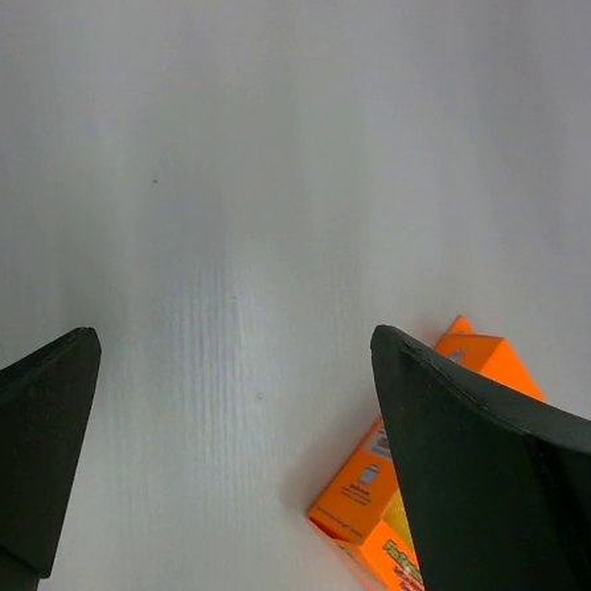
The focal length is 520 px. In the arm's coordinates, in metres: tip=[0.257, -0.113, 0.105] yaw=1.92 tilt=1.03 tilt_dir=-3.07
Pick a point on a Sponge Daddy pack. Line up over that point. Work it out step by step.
Sponge Daddy pack: at (360, 512)
Going straight down, the gripper lands at: (152, 335)
Offset right in the picture ≈ 0.092 m
Offset up in the picture ≈ -0.083 m
Picture right, in the arm's axes = (cos(yaw), sin(yaw)) = (cos(1.92), sin(1.92)) = (-0.342, 0.940)
Picture up, in the arm's axes = (-sin(yaw), cos(yaw)) = (-0.940, -0.342)
Move = offset right × picture right + offset up × picture up = 0.092 × (-0.342, 0.940) + (-0.083) × (-0.940, -0.342) = (0.047, 0.115) m
Goal = tip + move = (0.257, -0.113) + (0.047, 0.115) = (0.304, 0.002) m
Distance to move = √(0.047² + 0.115²) = 0.124 m
Lined up before the move (within 0.02 m)? 0.124 ≥ 0.02, so no
